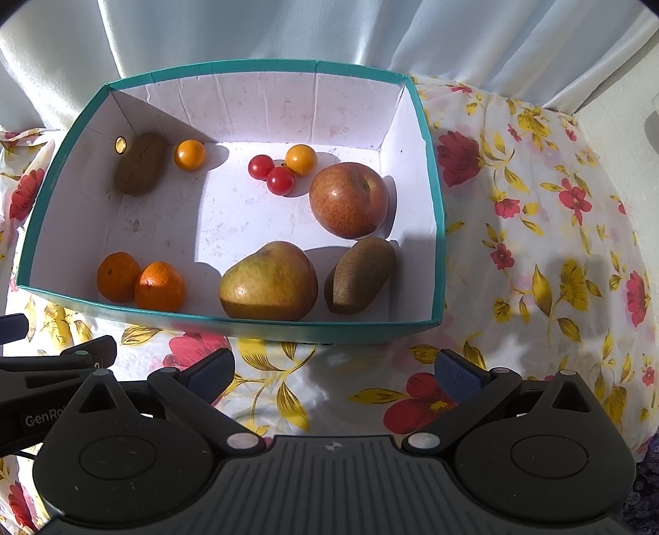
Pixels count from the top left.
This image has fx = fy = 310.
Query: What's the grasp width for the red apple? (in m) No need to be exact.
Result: 0.06 meters
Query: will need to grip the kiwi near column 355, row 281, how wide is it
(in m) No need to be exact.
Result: 0.04 meters
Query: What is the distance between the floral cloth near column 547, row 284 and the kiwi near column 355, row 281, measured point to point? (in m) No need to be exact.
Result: 0.24 meters
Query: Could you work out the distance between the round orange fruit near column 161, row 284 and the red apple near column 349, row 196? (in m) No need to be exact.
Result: 0.16 meters
